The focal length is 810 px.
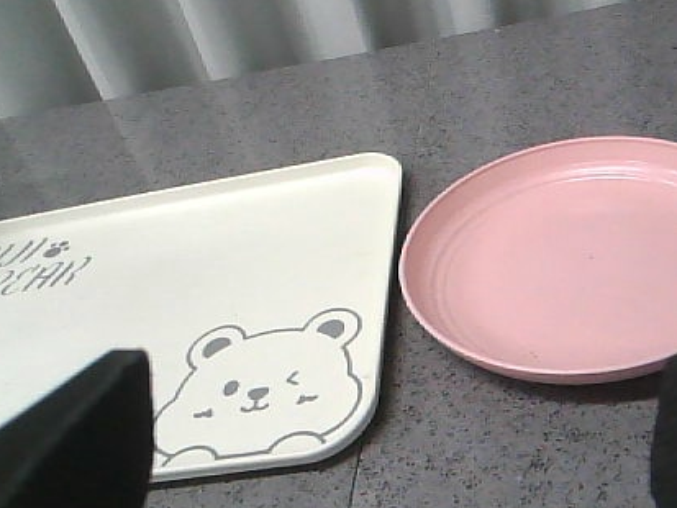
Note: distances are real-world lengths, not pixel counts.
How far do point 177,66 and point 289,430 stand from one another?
554 mm

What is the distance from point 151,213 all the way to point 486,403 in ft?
1.083

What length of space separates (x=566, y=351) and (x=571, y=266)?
0.212 ft

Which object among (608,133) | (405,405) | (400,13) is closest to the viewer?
(405,405)

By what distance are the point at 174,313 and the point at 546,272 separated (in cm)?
22.8

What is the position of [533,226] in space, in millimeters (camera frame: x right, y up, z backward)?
(114, 16, -471)

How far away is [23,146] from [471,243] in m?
0.527

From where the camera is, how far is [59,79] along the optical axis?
35.62 inches

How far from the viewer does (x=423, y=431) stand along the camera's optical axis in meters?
0.387

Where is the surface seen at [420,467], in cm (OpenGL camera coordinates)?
(3.7, -9.6, -37.2)

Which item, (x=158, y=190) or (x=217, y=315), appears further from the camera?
(x=158, y=190)

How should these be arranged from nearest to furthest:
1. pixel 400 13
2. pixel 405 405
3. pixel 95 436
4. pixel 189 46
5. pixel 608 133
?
1. pixel 95 436
2. pixel 405 405
3. pixel 608 133
4. pixel 400 13
5. pixel 189 46

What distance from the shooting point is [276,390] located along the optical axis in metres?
0.433

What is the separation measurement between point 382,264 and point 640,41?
324 mm

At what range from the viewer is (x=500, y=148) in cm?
56.5

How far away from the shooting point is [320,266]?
19.94 inches

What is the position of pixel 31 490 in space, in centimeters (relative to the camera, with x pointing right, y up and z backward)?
(-3.1, -2.4, -8.9)

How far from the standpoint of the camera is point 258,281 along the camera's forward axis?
1.689ft

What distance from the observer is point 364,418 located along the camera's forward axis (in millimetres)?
387

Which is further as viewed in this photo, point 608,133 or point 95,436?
point 608,133

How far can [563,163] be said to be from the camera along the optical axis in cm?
49.4

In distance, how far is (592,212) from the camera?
1.525ft

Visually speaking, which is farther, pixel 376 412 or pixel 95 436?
pixel 376 412
